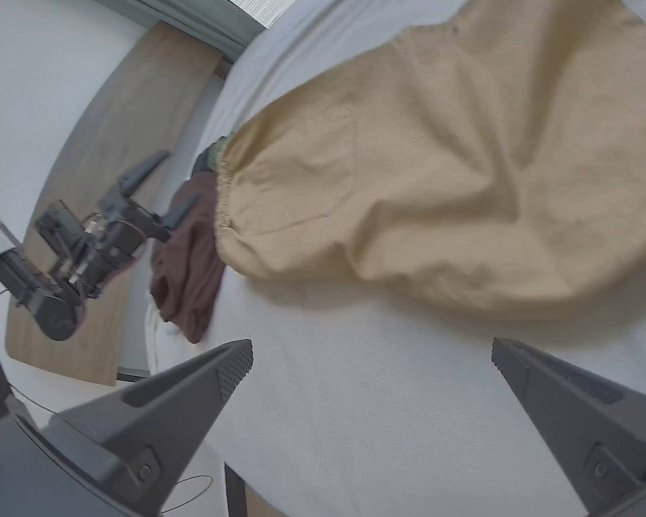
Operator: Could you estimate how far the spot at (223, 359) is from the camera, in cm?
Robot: 8.7
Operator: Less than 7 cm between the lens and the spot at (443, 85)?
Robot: No.
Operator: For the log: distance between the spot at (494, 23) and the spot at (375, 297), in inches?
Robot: 9.2
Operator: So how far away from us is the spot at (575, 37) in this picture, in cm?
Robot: 7.7
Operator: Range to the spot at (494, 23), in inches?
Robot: 4.6
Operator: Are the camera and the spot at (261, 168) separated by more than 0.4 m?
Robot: No.
